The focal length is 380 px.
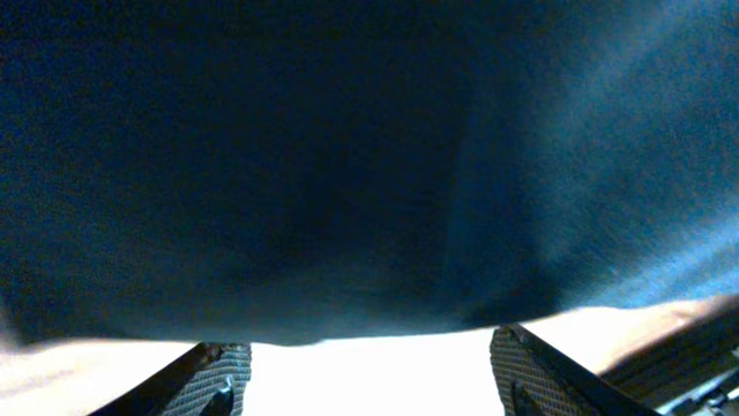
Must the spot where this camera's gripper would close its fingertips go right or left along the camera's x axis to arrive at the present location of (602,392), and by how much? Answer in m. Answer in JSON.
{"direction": "right", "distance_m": 0.038}

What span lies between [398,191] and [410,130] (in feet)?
0.051

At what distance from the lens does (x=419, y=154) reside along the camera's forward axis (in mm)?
87

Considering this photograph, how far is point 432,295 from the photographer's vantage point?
0.384ft

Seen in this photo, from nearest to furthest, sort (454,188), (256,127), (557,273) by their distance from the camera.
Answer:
(256,127) < (454,188) < (557,273)

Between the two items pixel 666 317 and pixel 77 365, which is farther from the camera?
pixel 666 317

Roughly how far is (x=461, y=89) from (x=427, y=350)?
3.86 inches

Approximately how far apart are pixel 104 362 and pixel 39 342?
0.046ft

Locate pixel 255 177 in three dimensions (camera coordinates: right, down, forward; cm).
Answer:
(-2.5, -0.7, 7.9)

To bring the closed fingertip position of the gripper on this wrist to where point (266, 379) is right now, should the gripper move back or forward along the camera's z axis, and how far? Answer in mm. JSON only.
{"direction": "forward", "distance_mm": 19}

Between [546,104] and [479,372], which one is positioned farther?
[479,372]

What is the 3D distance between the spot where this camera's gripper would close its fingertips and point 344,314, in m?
0.016

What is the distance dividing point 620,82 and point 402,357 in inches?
4.26

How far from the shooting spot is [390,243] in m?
0.099

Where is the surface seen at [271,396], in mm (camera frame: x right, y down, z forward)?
(-33, 61, 122)

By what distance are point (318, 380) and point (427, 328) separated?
41 mm

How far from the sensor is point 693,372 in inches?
9.35

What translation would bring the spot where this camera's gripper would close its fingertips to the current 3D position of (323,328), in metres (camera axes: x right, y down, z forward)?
(-0.013, 0.001, 0.015)

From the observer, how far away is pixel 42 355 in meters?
0.081

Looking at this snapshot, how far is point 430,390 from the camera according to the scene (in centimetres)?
16.3

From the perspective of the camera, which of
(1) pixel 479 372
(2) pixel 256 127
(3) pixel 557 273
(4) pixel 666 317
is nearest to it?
(2) pixel 256 127

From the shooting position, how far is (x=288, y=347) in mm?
109

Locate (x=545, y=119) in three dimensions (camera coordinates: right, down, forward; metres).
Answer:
(0.042, -0.022, 0.091)

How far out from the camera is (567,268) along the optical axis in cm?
13.6

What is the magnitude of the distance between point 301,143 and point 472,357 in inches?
4.85

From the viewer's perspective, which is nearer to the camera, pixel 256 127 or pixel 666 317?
pixel 256 127

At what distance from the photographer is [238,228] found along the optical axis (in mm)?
83
